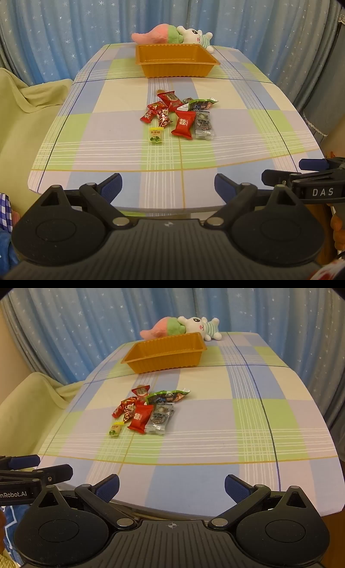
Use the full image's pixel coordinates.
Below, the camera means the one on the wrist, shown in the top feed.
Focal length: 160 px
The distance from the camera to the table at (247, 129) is 38.4 centimeters.
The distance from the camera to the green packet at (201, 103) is 39.6 centimeters.
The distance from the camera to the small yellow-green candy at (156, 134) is 34.2 centimeters.
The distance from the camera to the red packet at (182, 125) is 34.9 centimeters.
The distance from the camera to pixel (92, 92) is 45.7 centimeters.
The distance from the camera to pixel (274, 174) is 14.8 centimeters.
